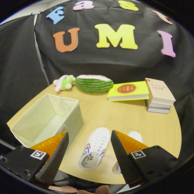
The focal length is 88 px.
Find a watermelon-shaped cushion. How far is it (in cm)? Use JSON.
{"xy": [93, 83], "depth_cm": 58.5}
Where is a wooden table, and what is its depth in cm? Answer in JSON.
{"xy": [120, 118], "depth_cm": 45.0}
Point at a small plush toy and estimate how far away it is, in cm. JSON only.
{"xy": [63, 82], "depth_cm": 68.4}
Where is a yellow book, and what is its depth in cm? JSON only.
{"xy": [128, 91], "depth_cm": 52.1}
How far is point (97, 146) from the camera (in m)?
0.27
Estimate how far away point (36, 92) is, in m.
1.00
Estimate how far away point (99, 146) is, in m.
0.27
